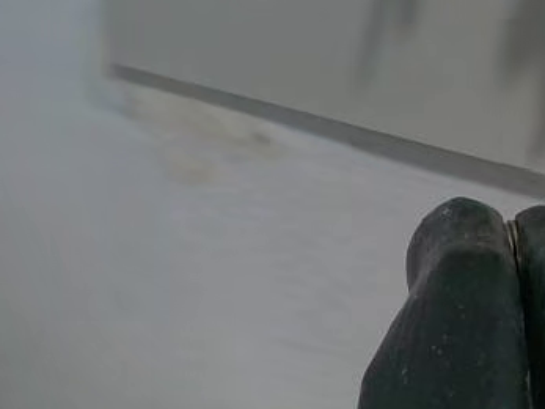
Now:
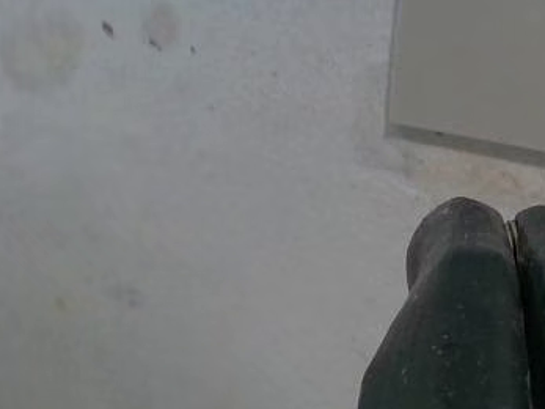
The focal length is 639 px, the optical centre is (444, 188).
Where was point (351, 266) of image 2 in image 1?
[99, 209]
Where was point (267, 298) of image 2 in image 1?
[38, 240]
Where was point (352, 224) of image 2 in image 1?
[94, 166]
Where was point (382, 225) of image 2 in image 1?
[118, 168]
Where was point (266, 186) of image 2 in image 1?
[18, 125]
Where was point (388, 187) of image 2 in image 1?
[117, 129]
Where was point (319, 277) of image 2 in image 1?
[76, 220]
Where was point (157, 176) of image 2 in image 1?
out of view
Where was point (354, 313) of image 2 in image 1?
[109, 258]
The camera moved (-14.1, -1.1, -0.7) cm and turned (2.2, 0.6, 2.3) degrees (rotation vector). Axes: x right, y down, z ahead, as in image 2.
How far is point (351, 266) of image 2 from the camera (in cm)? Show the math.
Match in image 1: (99, 209)
Lens distortion: small
With the camera's turn undone = (99, 209) rotated by (-2.2, -0.6, -2.3) degrees = (91, 248)
Shift in x = 91 − 351 = -260 px
Pixels from centre = 91 − 444 = -353 px
Depth = (focal length × move right − pixels from centre × move ahead) / shift = (639 × (-14.1) − (-353) × (-0.7)) / (-260) = (-9009.9 − 247.1) / (-260) = -9257 / (-260) = 35.6 cm
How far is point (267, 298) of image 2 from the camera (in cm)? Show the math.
Match in image 1: (38, 240)
Lens distortion: small
With the camera's turn undone = (38, 240) rotated by (-2.2, -0.6, -2.3) degrees = (30, 282)
Shift in x = 30 − 267 = -237 px
Pixels from centre = 30 − 444 = -414 px
Depth = (focal length × move right − pixels from centre × move ahead) / shift = (639 × (-14.1) − (-414) × (-0.7)) / (-237) = (-9009.9 − 289.8) / (-237) = -9299.7 / (-237) = 39.2 cm
